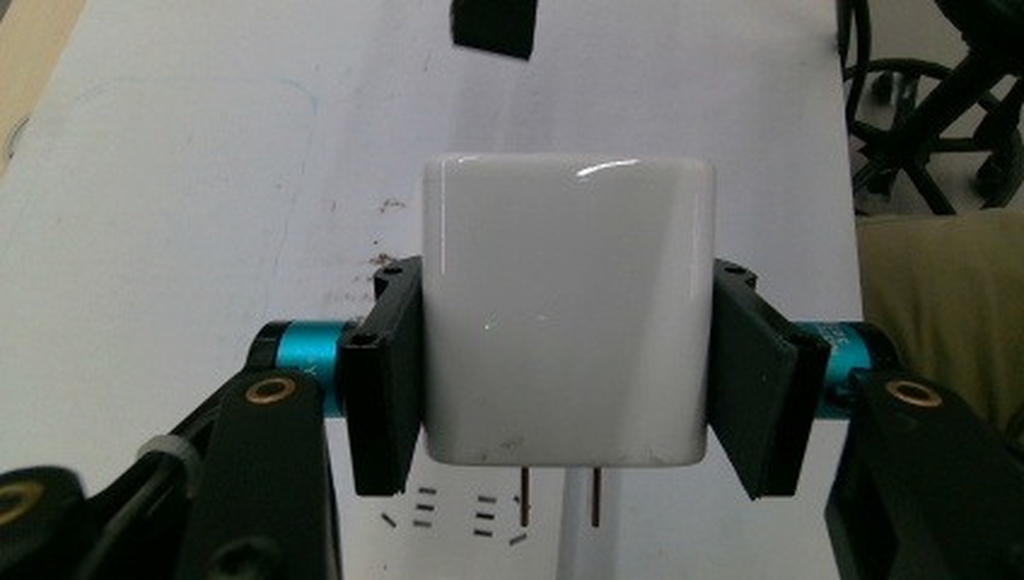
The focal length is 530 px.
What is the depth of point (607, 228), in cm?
8.7
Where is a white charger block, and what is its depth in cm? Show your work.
Position in the image: (571, 235)
Edges: (568, 158), (568, 465)
Apparent size = 465 - 158 = 307 px
Physical size: about 5.2 cm
Depth = focal length * physical size / apparent size = 530 * 5.2 / 307 = 9.0 cm
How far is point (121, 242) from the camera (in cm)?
30.6
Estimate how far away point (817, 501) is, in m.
0.223
